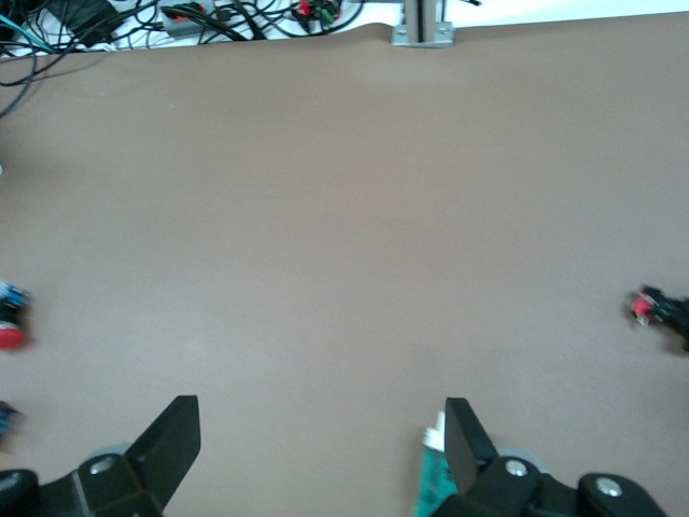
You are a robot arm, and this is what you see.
Need to know if point 267,55 is further from the camera than point 278,196.
yes
Need to know if point 590,401 is further from the camera than point 258,297.
no
Tell me how far into the scene point 657,287 sits, measured from the camera. Give it in metres. Number only.
0.385
